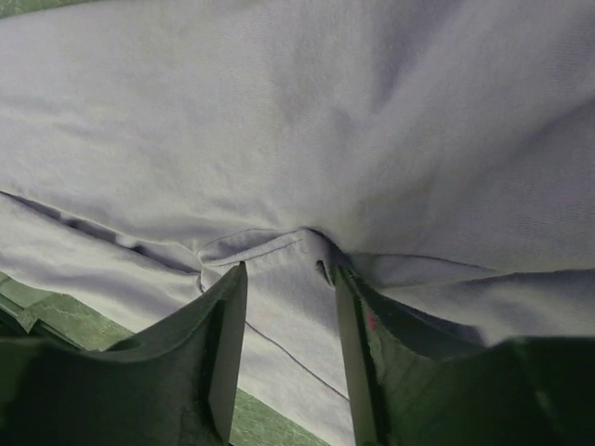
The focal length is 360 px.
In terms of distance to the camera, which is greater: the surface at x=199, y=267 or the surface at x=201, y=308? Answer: the surface at x=199, y=267
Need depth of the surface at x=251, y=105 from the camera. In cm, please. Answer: 17.0 cm
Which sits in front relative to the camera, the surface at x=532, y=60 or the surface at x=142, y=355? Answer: the surface at x=142, y=355
